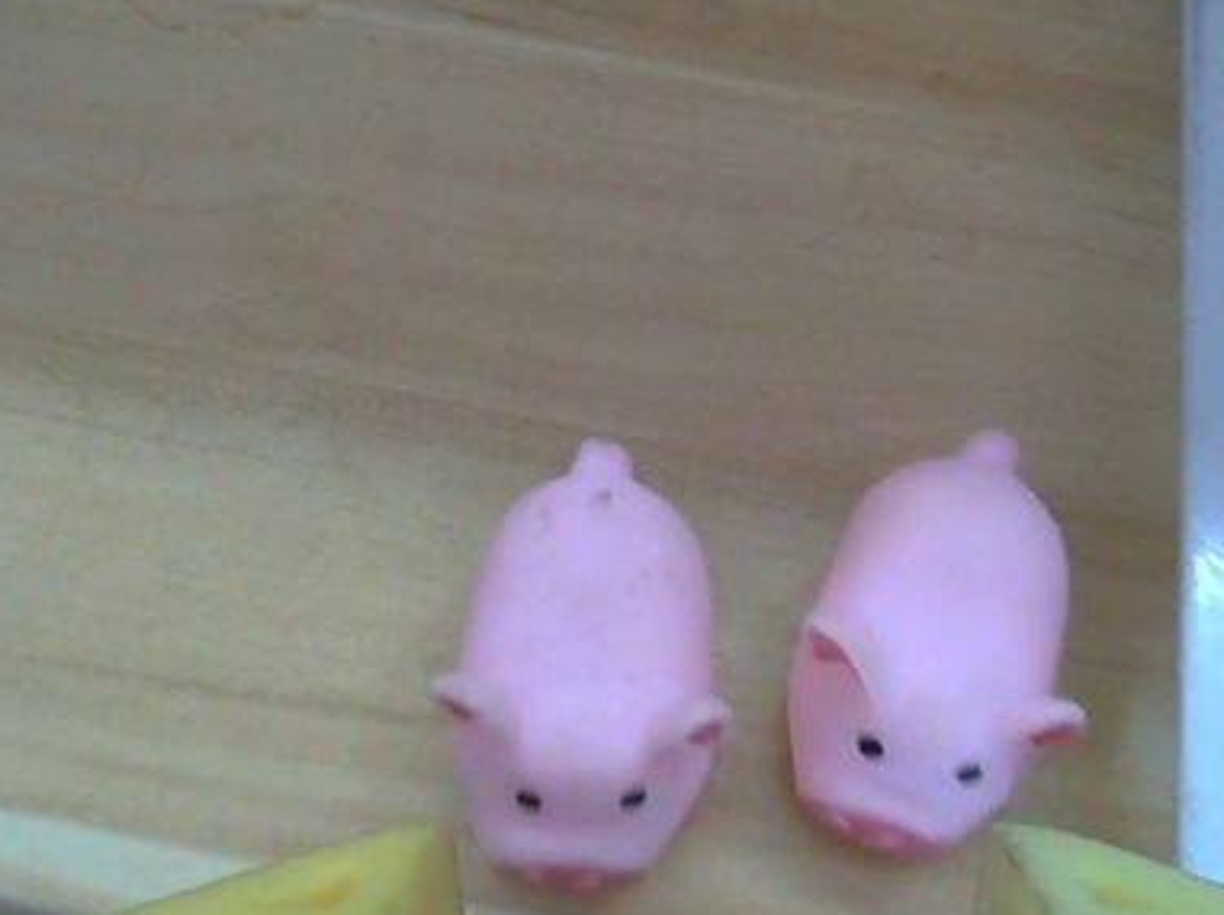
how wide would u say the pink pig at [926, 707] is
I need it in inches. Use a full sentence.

A gripper closing on the pink pig at [926, 707] needs an opening of about 1.2 in.

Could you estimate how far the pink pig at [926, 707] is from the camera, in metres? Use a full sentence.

The pink pig at [926, 707] is at a depth of 0.138 m.

